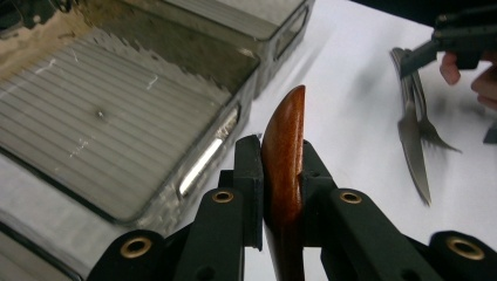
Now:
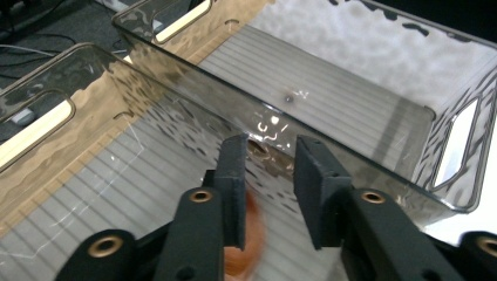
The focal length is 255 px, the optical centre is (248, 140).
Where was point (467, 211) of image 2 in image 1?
[265, 41]
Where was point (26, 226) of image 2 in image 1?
out of view
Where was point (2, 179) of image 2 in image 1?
out of view
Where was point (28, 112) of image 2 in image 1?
out of view
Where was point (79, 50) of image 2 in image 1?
out of view
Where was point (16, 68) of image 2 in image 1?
out of view
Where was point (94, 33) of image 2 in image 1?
hidden
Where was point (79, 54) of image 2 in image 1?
out of view
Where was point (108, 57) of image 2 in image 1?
out of view
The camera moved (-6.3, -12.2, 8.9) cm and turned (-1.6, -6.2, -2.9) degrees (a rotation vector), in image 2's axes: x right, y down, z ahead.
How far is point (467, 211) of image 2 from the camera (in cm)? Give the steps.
In image 1: (265, 41)
Lens distortion: small
Corrected for the turn = (265, 41) rotated by (1.6, 6.2, 2.9) degrees = (299, 33)
Shift in y = 33 - 211 = -178 px
Pixels from centre = 33 - 140 = -107 px
Depth = (focal length * move down - pixels from centre * move ahead) / shift = (255 * (-12.2) - (-107) * 8.9) / (-178) = (-3111 - (-952.3)) / (-178) = -2158.7 / (-178) = 12.1 cm
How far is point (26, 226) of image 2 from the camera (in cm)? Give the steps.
In image 1: out of view, so can't triangulate
Depth: about 18.3 cm
